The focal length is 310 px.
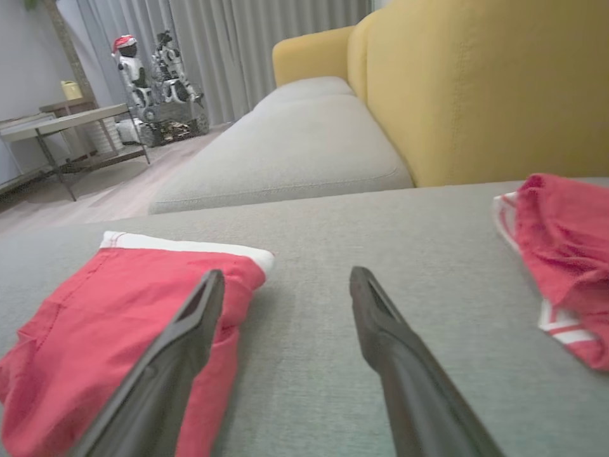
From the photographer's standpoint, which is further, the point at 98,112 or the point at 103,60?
the point at 103,60

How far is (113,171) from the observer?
2.429 m

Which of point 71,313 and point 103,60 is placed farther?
point 103,60

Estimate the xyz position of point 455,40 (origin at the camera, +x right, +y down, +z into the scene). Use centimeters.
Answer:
(20.8, -25.9, 46.1)

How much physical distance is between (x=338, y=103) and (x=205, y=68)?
112.85 inches

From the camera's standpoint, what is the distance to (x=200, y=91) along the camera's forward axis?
328.4 cm

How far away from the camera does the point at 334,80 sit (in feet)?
7.250

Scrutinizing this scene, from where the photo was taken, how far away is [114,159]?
2.270m

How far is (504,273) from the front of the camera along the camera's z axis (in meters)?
0.237

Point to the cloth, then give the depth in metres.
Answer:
(599,260), 0.185 metres

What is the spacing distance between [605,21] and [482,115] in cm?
16.8

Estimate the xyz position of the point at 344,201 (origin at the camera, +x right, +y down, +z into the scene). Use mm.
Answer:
(50, -34, 406)

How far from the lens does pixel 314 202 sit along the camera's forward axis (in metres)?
0.415

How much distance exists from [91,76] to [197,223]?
12.506 feet

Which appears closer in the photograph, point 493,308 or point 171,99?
point 493,308

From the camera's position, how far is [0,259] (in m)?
0.399

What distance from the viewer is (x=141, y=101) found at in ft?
10.768

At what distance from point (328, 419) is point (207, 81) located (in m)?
3.962

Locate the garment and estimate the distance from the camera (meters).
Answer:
[110, 324], 0.174 meters
